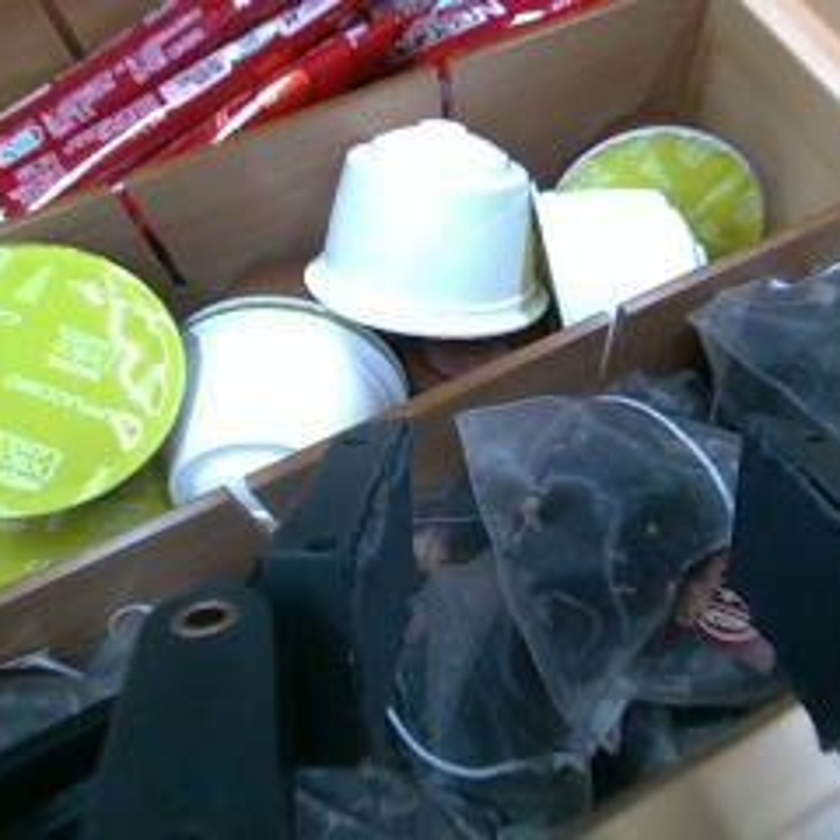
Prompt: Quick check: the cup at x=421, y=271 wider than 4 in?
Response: No.

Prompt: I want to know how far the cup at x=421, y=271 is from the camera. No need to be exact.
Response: Depth: 6 in.

